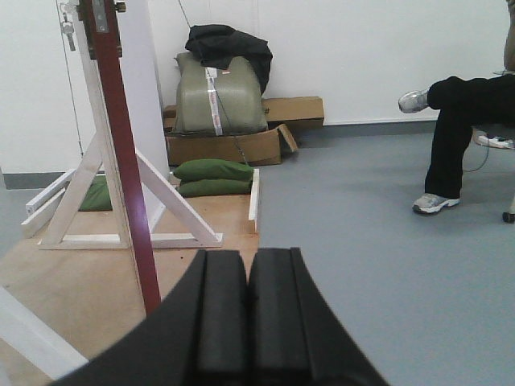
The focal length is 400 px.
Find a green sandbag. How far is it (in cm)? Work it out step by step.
Location: (197, 169)
Endpoints: (175, 170), (253, 170)
Apparent size = 253 − 175 = 78 px
True size ≈ 45.2 cm
Depth = focal length × true size ÷ apparent size = 400 × 45.2 ÷ 78 = 231.8 cm
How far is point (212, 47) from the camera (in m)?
2.733
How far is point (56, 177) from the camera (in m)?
2.653
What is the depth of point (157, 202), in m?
2.143
